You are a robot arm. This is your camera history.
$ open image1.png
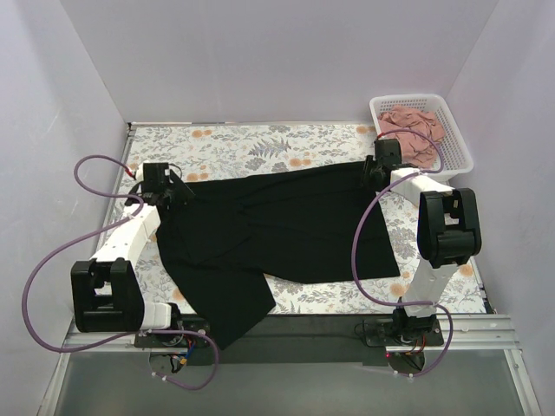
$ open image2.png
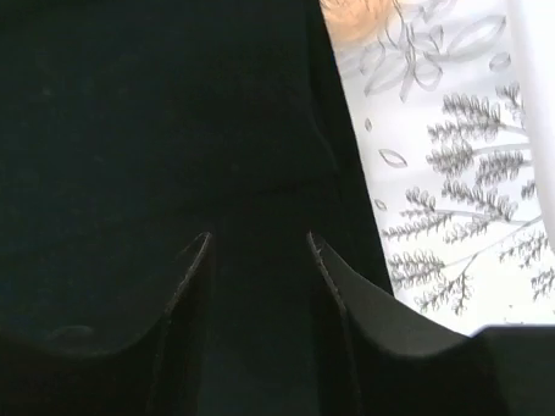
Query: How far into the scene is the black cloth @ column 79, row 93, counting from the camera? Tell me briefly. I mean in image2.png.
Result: Estimated at 17.3 cm.
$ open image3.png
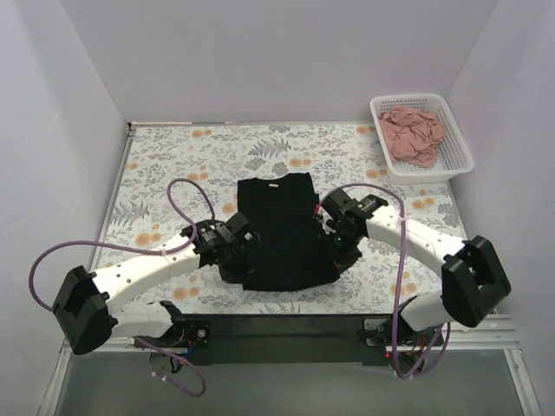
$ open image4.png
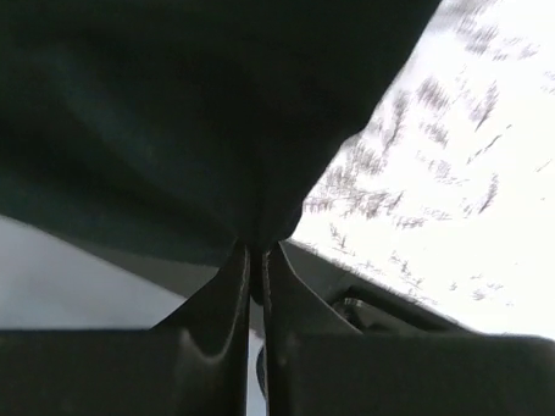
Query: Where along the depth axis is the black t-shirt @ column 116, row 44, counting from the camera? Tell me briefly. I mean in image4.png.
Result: Around 17.6 cm.
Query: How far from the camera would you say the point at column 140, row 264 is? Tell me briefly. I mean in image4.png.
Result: Depth: 32.4 cm.
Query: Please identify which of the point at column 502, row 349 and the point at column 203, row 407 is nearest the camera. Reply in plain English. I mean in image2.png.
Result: The point at column 502, row 349, by the look of it.
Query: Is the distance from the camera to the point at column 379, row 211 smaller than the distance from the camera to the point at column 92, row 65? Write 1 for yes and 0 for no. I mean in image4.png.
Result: 0
